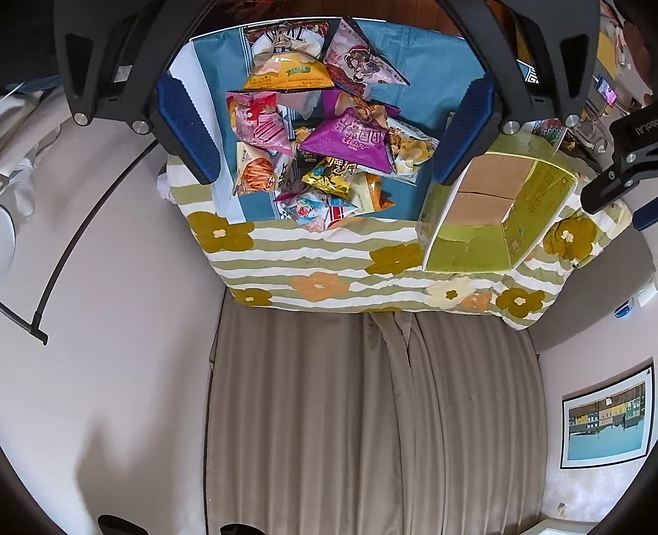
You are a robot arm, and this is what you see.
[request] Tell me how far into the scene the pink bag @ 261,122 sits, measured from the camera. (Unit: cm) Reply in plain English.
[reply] Somewhere near 30.5 centimetres.
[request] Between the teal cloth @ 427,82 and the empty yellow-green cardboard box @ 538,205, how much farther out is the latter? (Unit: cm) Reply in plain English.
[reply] Roughly 6.4 centimetres farther from the camera.
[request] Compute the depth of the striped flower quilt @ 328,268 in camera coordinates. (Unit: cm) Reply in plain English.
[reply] 102.9 centimetres, roughly.
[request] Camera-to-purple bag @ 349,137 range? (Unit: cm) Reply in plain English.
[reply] Depth: 31.1 centimetres.
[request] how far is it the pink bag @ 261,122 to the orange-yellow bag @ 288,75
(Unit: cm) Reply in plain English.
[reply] I get 8.2 centimetres.
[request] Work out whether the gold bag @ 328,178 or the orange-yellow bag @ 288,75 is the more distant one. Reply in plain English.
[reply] the gold bag
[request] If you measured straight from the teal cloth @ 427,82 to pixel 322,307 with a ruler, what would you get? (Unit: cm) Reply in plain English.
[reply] Around 115.7 centimetres, point to point.
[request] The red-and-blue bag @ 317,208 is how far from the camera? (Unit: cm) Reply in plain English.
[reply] Approximately 39.6 centimetres.
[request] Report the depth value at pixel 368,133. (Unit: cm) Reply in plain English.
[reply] 30.7 centimetres or so.
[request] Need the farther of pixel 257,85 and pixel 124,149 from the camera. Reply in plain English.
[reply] Pixel 124,149.
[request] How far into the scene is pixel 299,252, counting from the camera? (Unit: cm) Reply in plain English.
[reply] Roughly 94.8 centimetres.
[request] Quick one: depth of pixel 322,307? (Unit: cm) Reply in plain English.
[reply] Close to 131.0 centimetres.
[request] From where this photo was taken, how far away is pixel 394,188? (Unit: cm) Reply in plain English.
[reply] Around 47.2 centimetres.
